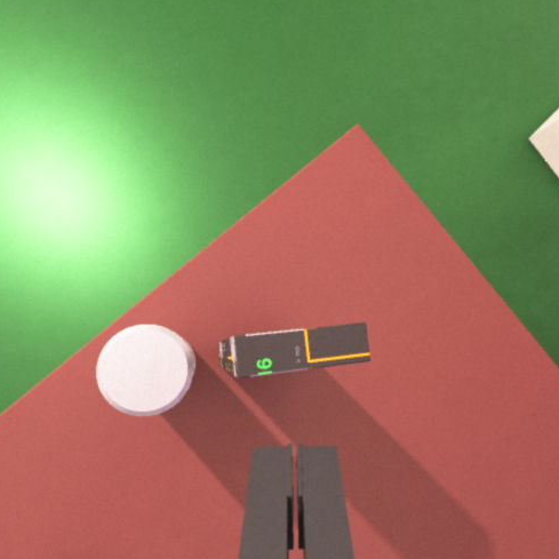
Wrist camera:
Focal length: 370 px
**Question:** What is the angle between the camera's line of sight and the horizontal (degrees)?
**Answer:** 74 deg

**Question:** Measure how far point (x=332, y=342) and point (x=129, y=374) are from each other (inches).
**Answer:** 5.8 in

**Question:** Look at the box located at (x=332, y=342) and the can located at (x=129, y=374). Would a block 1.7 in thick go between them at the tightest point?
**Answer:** no

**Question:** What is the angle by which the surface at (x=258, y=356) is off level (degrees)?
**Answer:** 0 deg

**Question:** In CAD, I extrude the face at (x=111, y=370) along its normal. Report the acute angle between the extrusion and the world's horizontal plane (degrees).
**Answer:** 90 deg

